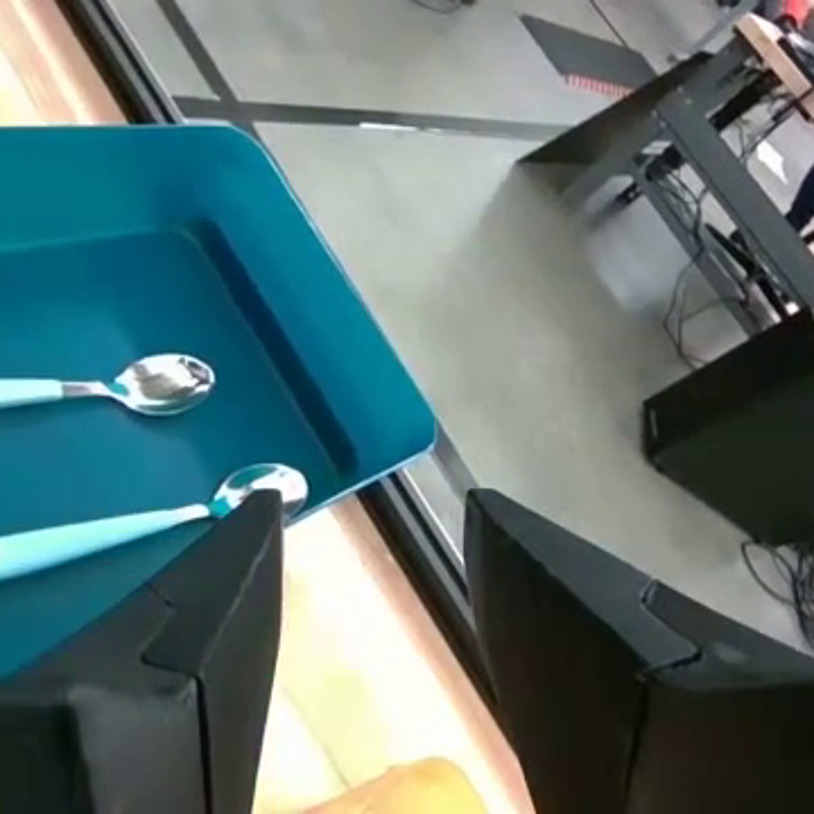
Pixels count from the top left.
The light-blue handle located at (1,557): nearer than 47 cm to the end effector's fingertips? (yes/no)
Yes.
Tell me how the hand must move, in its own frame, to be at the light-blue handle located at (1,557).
Left: 12.1 cm, down: 8.4 cm, forward: 12.1 cm.
